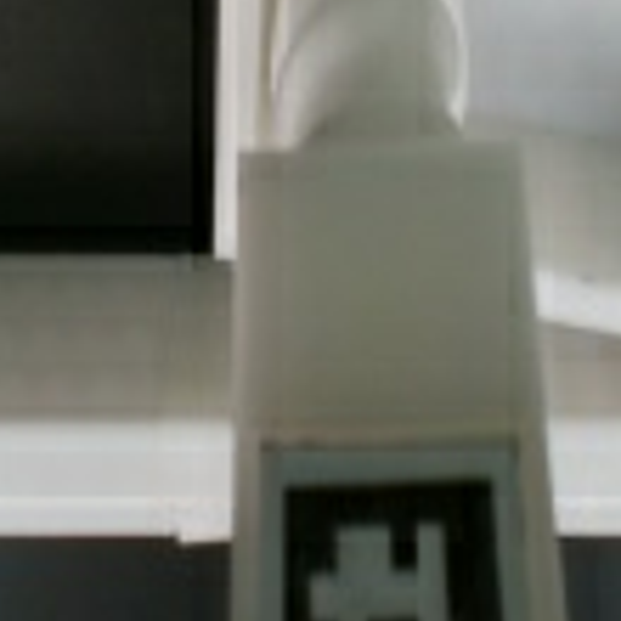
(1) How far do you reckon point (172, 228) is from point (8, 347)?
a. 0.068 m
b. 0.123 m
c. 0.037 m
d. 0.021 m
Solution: c
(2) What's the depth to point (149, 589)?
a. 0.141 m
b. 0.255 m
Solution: b
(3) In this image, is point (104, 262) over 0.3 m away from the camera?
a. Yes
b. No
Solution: b
